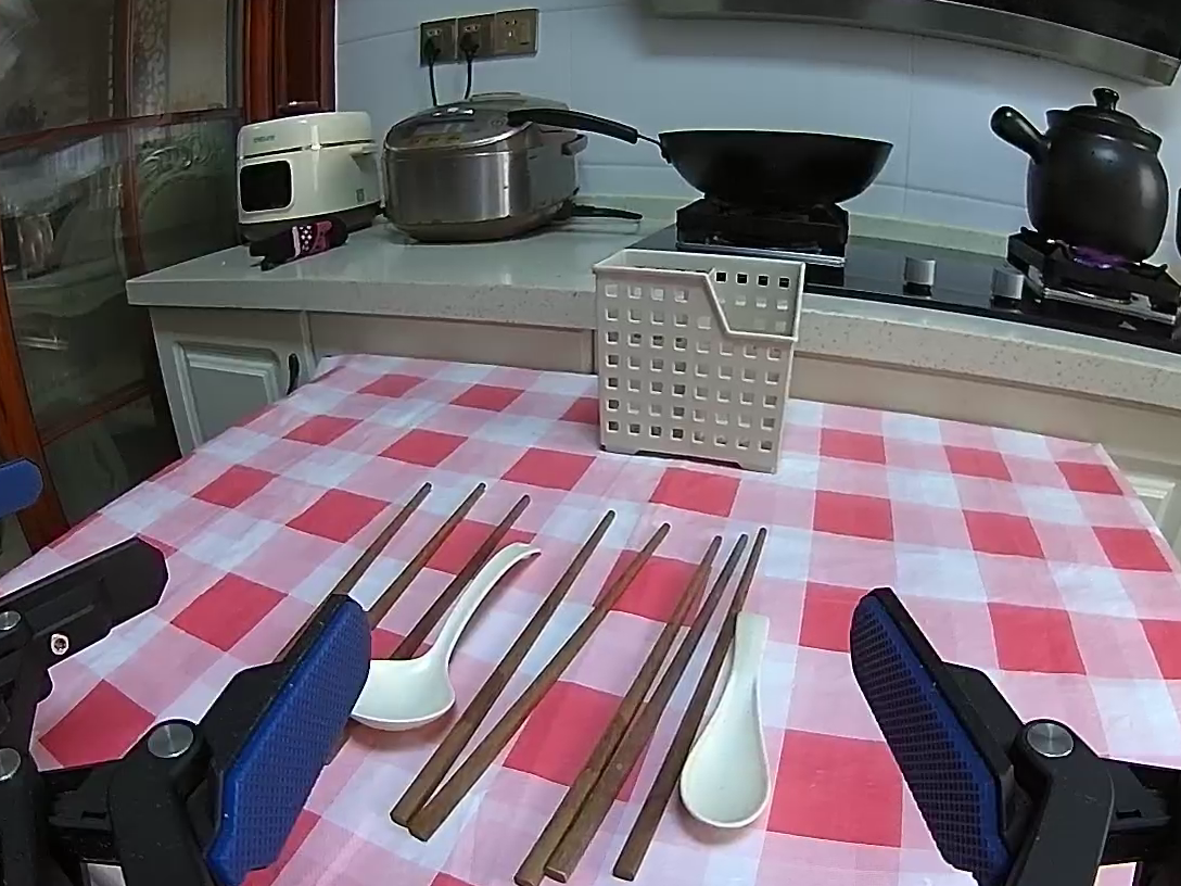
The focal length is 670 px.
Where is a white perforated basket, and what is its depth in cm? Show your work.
Pixel: (694, 333)
Edges: (596, 350), (791, 367)
Size in pixels = √((791 − 596)² + (367 − 350)²) = 196 px
Physical size ≈ 14.4 cm
Depth = focal length × physical size / size in pixels = 670 × 14.4 / 196 = 49.2 cm
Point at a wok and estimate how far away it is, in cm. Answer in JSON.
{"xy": [736, 167], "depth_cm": 75.0}
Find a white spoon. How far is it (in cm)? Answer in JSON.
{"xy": [724, 784], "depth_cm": 23.8}
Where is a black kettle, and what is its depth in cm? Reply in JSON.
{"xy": [1097, 181], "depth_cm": 62.1}
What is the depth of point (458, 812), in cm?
23.3
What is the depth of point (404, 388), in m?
0.665
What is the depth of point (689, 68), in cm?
105.2
